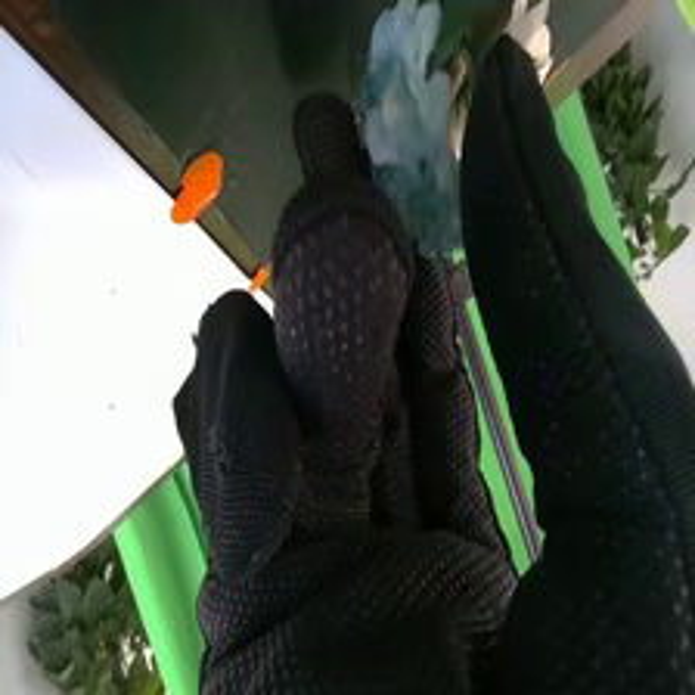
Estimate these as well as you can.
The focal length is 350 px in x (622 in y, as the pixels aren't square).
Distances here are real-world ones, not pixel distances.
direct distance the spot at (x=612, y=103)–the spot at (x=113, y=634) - 14 ft
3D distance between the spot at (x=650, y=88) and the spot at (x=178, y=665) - 13 ft
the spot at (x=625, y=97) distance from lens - 9 ft
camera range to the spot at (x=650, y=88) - 9 ft
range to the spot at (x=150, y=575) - 4 ft
